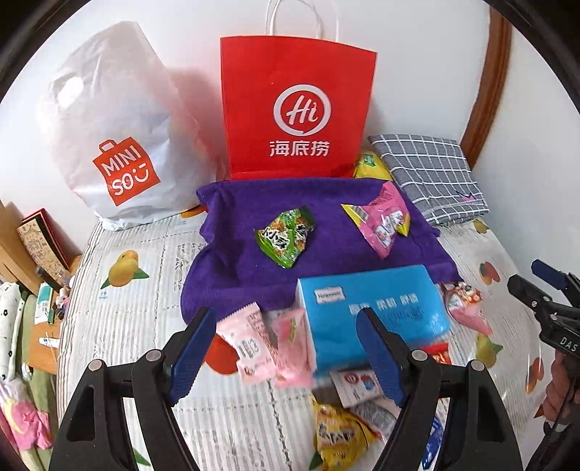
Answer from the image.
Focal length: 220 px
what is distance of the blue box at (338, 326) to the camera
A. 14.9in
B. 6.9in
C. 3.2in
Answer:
B.
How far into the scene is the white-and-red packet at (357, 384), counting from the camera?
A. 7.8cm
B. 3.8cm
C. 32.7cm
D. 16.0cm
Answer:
D.
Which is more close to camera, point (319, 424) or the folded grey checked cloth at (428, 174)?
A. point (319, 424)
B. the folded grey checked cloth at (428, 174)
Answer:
A.
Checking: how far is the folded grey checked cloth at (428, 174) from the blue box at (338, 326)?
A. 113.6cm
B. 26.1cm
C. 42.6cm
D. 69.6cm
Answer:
C.
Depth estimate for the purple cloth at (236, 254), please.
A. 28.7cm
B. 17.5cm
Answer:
A.
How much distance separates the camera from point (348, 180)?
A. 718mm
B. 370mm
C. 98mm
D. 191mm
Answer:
B.
